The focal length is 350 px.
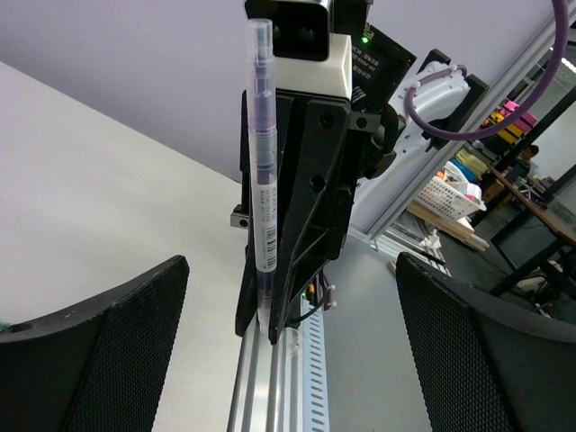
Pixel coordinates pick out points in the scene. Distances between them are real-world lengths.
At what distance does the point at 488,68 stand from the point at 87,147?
2.522ft

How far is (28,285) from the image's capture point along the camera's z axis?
0.378 meters

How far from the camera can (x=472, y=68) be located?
69.7 centimetres

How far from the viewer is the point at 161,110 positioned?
0.757 meters

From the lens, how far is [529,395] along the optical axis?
0.211 ft

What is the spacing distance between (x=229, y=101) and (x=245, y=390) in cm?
56.1

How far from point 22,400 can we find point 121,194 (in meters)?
0.549

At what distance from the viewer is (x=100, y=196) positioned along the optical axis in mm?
530

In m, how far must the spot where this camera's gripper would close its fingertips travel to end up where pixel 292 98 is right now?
0.091

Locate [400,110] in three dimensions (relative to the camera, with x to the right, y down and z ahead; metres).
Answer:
(0.117, -0.117, 0.382)

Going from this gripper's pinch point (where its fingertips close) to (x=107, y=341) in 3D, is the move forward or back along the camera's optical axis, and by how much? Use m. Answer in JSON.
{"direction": "back", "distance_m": 0.063}

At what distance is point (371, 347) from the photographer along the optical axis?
0.604 metres

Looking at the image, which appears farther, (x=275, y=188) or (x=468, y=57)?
(x=468, y=57)

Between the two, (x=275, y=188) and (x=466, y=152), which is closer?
(x=275, y=188)

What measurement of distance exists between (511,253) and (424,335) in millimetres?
4834

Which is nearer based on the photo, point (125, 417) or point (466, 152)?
point (125, 417)

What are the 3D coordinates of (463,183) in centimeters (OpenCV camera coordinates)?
(52.3, -10.6, 108.1)

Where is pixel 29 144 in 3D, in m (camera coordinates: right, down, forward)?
(-0.402, -0.111, 0.531)

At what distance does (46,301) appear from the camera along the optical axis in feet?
1.236

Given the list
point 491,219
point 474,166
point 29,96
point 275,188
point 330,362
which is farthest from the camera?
point 474,166

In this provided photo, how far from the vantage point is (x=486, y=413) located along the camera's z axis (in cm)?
7.9

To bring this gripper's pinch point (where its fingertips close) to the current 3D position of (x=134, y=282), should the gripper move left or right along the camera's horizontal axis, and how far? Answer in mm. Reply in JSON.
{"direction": "left", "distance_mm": 49}

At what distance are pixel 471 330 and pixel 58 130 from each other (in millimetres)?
694

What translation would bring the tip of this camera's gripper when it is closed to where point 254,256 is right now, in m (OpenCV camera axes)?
(-0.018, 0.000, 0.026)

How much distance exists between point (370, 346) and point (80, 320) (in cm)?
59.0

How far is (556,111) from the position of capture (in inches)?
182.11

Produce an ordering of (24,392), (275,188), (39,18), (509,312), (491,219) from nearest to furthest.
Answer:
1. (24,392)
2. (509,312)
3. (275,188)
4. (39,18)
5. (491,219)
